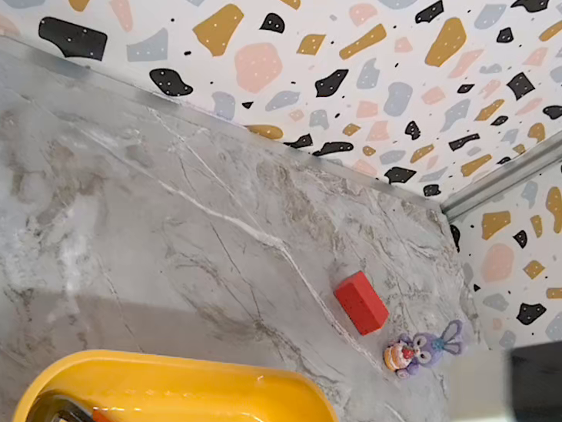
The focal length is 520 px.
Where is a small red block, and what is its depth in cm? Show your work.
Position in the image: (360, 303)
Endpoints: (345, 279), (379, 329)
Span in pixels = √((379 - 345)² + (329 - 279)²) = 60 px
Real span ≈ 6.3 cm
Distance = focal length · real span / span in pixels = 520 · 6.3 / 60 = 54.6 cm
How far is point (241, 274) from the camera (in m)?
0.481
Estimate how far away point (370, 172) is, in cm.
74.6
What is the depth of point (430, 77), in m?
0.597
